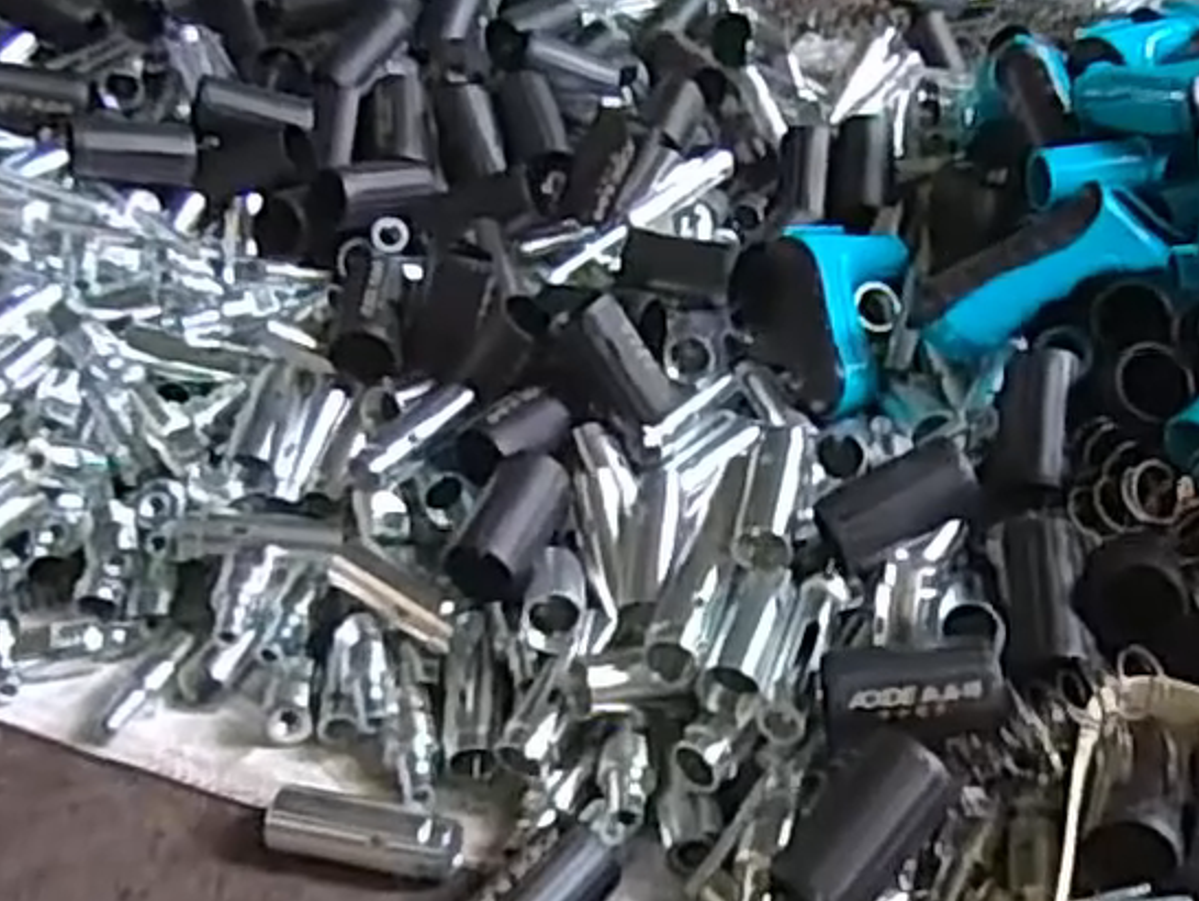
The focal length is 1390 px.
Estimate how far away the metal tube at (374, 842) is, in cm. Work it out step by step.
Endpoints: (263, 813), (462, 857)
Actual size ~ 7.5 cm
Apparent size = sqrt((462 - 263)**2 + (857 - 813)**2) = 204 px
Distance from the camera = focal length * actual size / apparent size = 1390 * 7.5 / 204 = 51.1 cm
